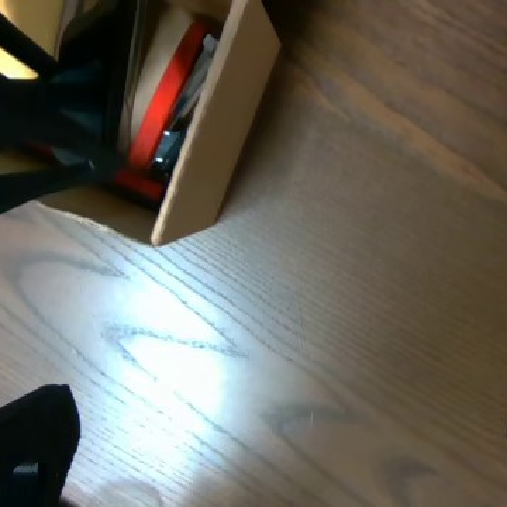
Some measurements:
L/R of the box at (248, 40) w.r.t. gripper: left
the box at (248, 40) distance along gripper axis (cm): 18.5
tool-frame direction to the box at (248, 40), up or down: up
